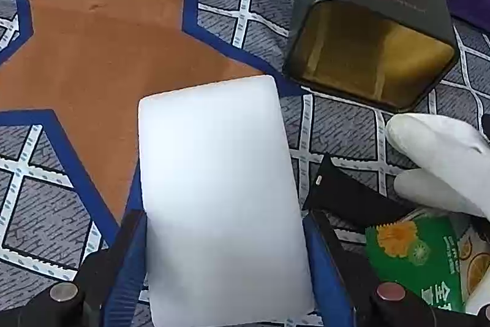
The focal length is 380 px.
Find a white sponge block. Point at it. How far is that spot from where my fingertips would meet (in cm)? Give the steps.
Where the fingertips would meet: at (225, 222), depth ≈ 13.1 cm
White sponge block: at (226, 250), depth ≈ 10.6 cm
Ahead = object depth - fingertip depth = 10.6 - 13.1 = -2.5 cm
Right of the fingertips ≈ 0.0 cm
Down from the fingertips ≈ 0.2 cm
Distance = √(ahead² + right² + down²) = √((-2.5)² + 0.0² + 0.2²) = 2.5 cm
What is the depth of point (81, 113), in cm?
16.9
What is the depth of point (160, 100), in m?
0.124
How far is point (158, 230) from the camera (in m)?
0.110
